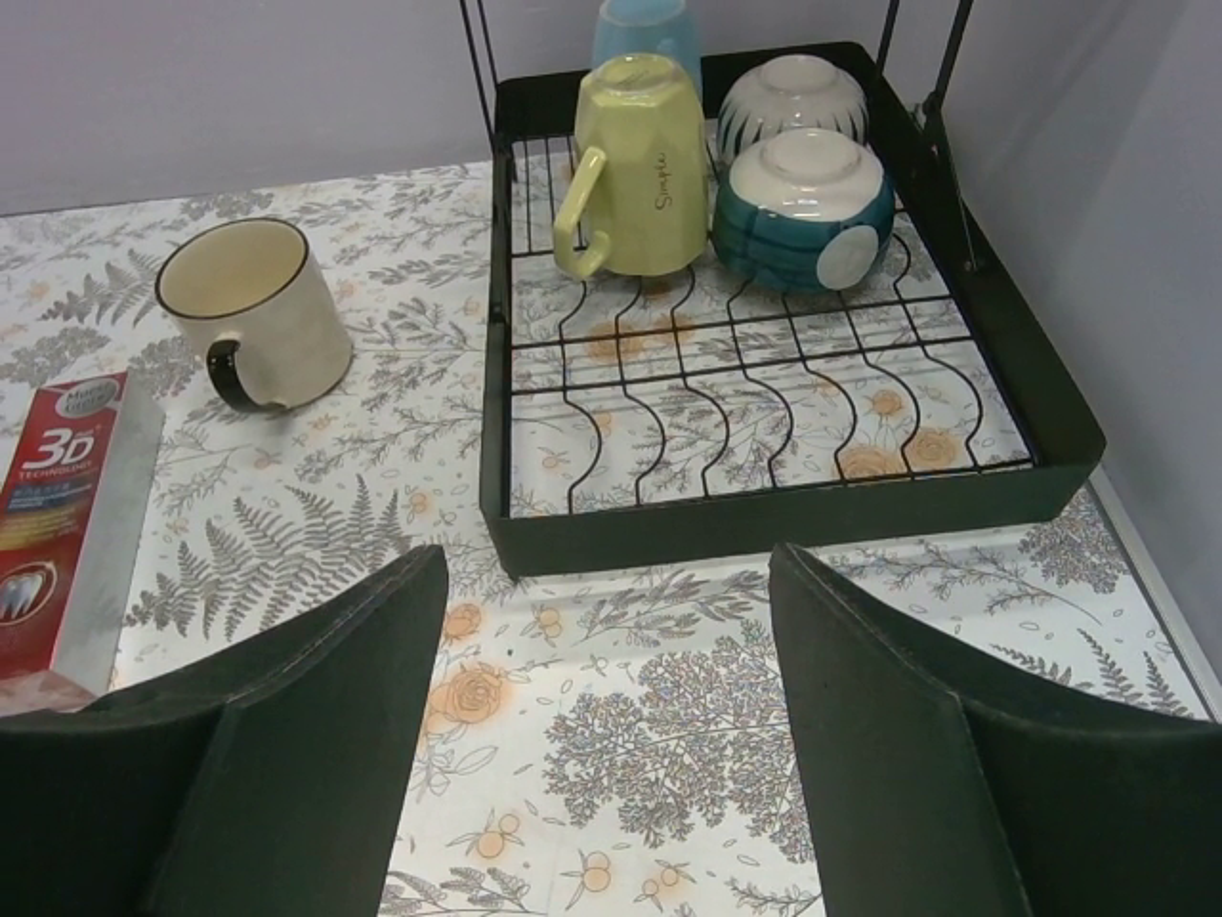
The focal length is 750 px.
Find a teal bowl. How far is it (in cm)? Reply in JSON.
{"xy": [804, 218], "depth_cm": 43.5}
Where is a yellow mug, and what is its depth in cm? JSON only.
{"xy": [638, 190], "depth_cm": 44.1}
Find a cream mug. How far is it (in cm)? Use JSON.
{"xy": [256, 281], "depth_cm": 46.4}
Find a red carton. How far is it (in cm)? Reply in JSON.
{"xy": [73, 497], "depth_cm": 39.9}
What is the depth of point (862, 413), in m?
0.434
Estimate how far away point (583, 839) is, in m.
0.318
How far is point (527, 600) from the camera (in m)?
0.387
